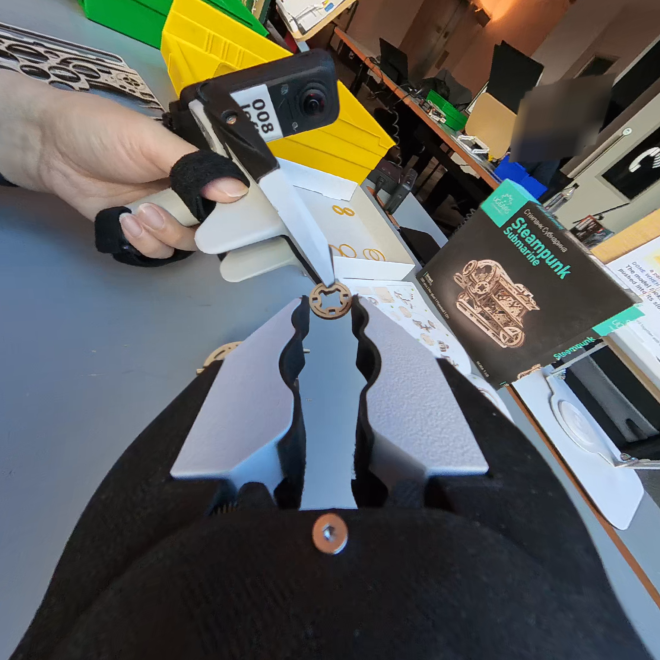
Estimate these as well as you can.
Give an estimate of the distance between the grey table @ <55, 354> and the white box @ <364, 230>. (in centimetres) Answer in JSON. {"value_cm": 40.4}
What's the depth to the punched wooden sheet @ <55, 60> in centimetres? Answer in JSON. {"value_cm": 32.6}
Tell me how much more distant the white box @ <364, 230> is than the black kit box @ <519, 288>. (in centimetres) Answer in JSON. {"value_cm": 12.7}
